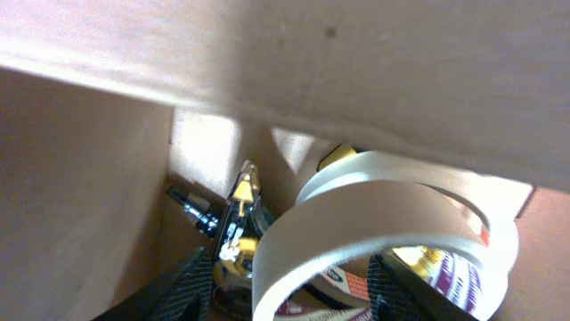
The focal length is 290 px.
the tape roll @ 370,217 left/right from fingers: Right 2.5 centimetres.
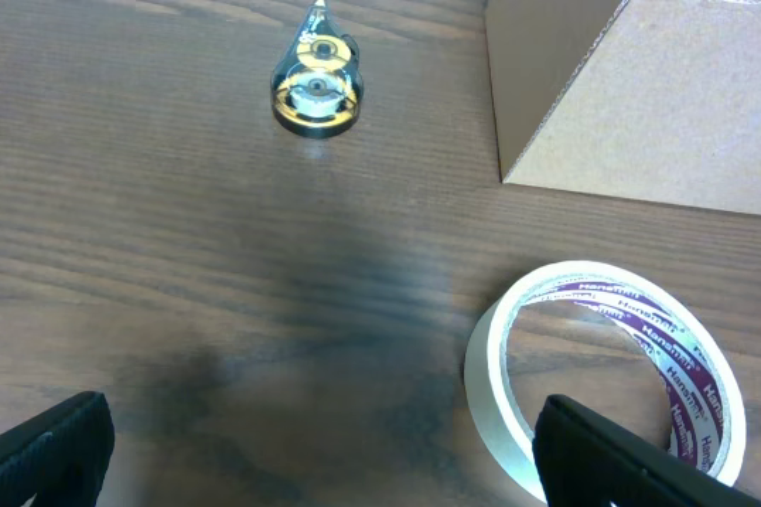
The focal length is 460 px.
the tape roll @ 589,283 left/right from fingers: Right 10.8 centimetres.
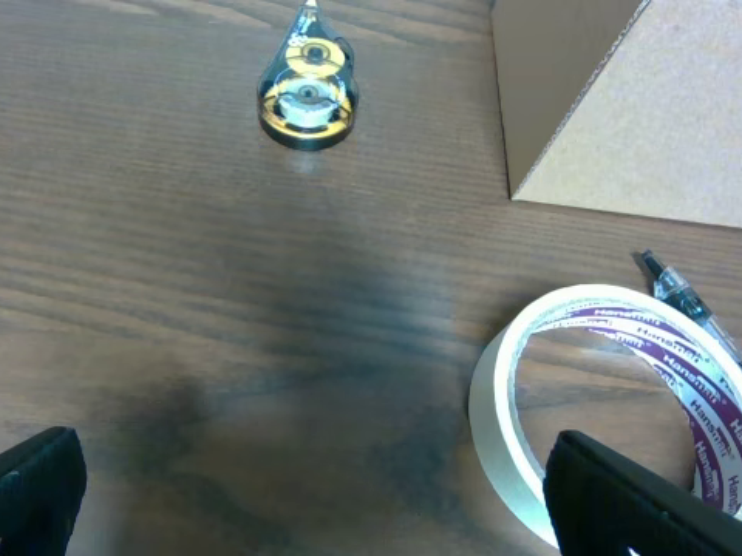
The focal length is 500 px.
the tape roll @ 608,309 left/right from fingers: Right 10.9 centimetres.
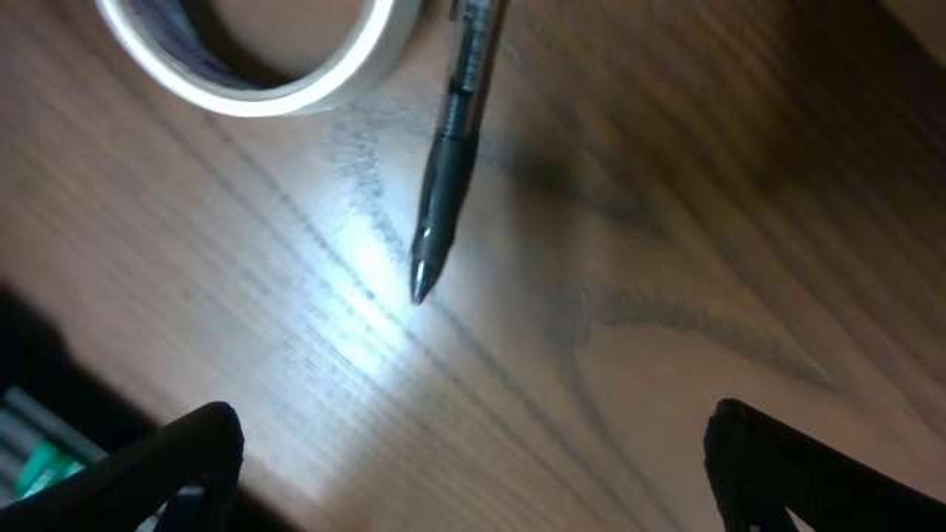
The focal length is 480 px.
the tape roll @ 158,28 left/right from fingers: Left 9.2 centimetres.
